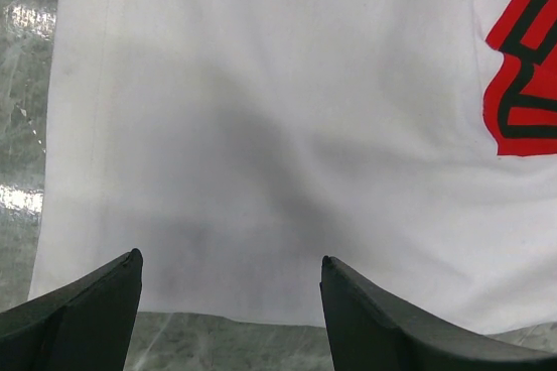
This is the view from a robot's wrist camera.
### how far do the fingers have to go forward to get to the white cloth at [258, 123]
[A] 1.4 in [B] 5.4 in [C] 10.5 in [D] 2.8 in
[D]

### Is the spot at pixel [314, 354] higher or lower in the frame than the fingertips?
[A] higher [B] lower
[B]

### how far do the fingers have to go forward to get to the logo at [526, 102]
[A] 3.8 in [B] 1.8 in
[A]

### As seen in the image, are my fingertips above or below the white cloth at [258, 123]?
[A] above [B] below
[B]

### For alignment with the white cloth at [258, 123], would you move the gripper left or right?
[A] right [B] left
[A]

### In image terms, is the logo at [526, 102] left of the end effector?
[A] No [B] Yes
[A]

